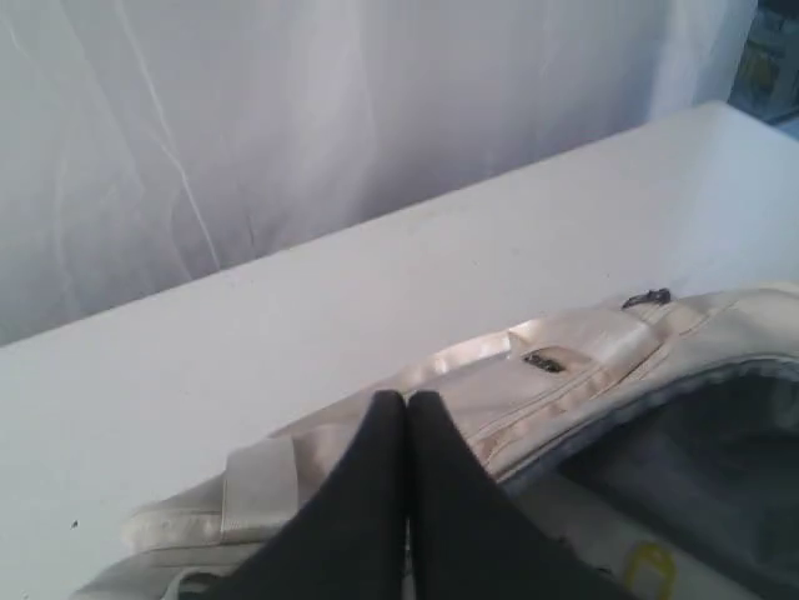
Would the gripper still be short of the cream webbing strap at x=264, y=480 after advancing 30 cm in the direction it points? (Y/N)
N

Using the camera on my hand, how far up or down is the cream webbing strap at x=264, y=480 from where I point in cm?
down: 18.1 cm

I need to line up with the cream webbing strap at x=264, y=480. How far sideways in cm?
left: 8.4 cm

